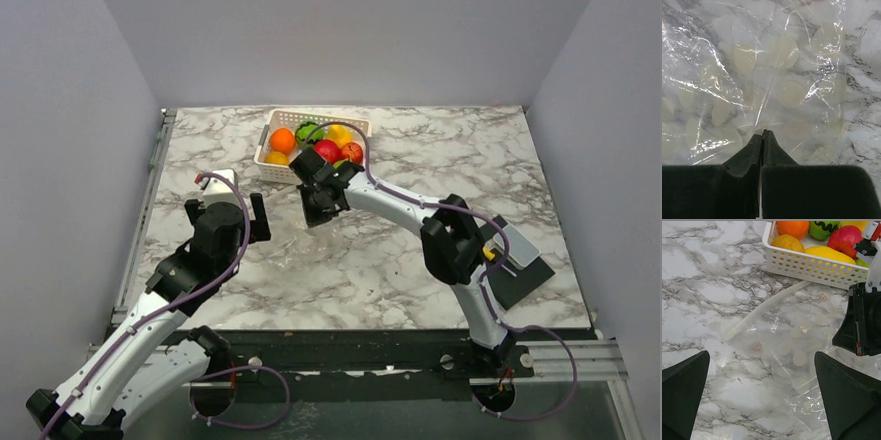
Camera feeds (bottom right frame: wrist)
Operator: Give the lateral move that would center the gripper on the white slotted plastic basket near x=804, y=265.
A) 3 in to the left
B) 3 in to the right
Robot: B
Operator: tcp to the white slotted plastic basket near x=804, y=265 along the approach axis, how far
A) 18 in
B) 10 in
C) 3 in
D) 6 in
Robot: B
